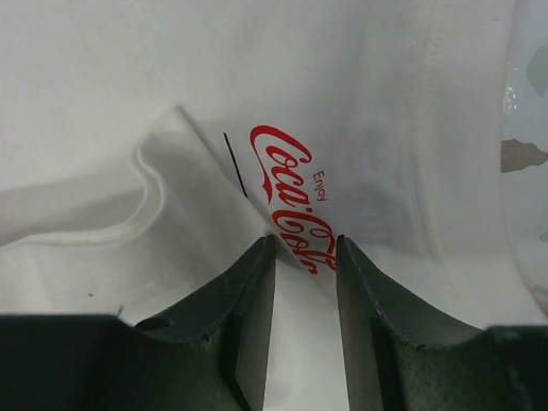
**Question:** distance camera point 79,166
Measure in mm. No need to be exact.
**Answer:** 158mm

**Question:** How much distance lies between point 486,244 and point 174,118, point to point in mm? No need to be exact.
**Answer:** 119mm

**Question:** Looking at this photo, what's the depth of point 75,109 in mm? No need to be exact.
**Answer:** 147mm

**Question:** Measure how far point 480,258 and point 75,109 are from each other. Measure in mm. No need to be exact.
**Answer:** 153mm

